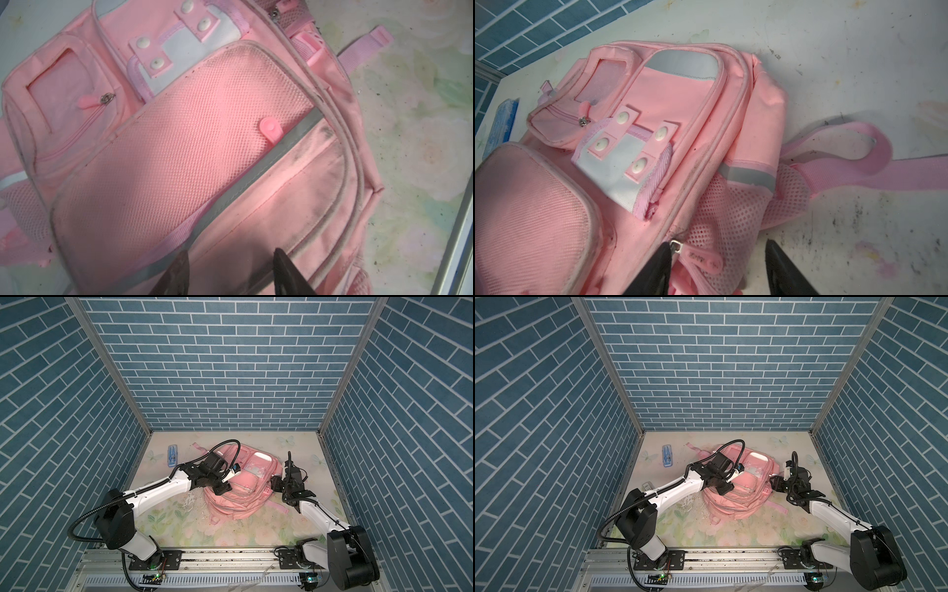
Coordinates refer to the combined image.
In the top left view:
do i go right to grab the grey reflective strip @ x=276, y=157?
yes
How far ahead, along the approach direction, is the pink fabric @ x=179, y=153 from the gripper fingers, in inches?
2.1
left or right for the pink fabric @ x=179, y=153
left
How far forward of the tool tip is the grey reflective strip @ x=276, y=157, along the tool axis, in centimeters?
3.5
